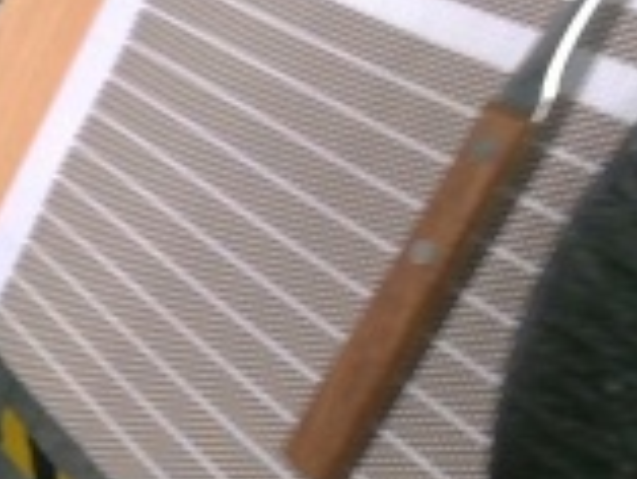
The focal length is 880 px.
Q: If you stretched a string from the spot at <62, 217> straight to the spot at <298, 464>, how long would it be, in centimeters? Use a full sentence.
A: The spot at <298, 464> lies at a distance from the spot at <62, 217> of about 13 cm.
Q: Give the depth of the spot at <66, 38> relative to the camera. (in centimeters) Use a full sentence.
A: The distance between the camera and the spot at <66, 38> comes out to 35 cm.
Q: For this image, determine the depth of the spot at <229, 119>. (in centimeters) Use a full sentence.
A: The range from the camera to the spot at <229, 119> is 26 cm.
Q: Which has the larger depth value, the spot at <509, 131> or the spot at <208, 407>? Use a full sentence.
A: Of the spot at <509, 131> and the spot at <208, 407>, the more distant from the viewpoint is the spot at <208, 407>.
Q: The spot at <62, 217> is how far from the camera, in centimeters? Use a full sentence.
A: The distance from the camera to the spot at <62, 217> is 30 cm.
